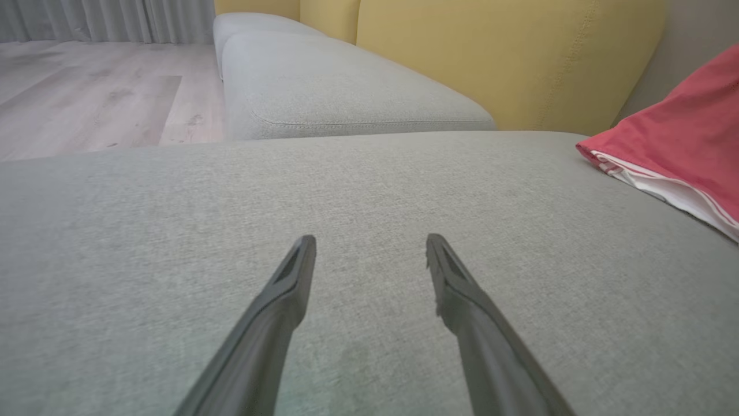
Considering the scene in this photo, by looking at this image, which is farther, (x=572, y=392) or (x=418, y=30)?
(x=418, y=30)

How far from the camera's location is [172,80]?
165.2 cm

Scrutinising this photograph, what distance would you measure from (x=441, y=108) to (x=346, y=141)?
358 millimetres

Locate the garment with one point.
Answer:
(687, 145)

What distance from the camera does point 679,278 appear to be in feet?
0.603

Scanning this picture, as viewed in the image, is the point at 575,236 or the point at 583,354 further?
the point at 575,236

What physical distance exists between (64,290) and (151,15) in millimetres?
3609

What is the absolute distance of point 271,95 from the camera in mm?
507

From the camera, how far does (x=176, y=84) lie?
5.276 feet

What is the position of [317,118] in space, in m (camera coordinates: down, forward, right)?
(-0.172, 0.471, -0.088)

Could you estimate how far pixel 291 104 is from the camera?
0.479 meters

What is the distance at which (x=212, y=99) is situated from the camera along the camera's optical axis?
1460 millimetres

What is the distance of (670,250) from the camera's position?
0.684ft

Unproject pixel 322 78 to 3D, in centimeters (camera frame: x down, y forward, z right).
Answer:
(-29.0, 57.0, -9.7)

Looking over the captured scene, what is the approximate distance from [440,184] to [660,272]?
0.535ft

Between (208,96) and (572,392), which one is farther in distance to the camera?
(208,96)

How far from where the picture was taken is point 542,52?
1.895 feet
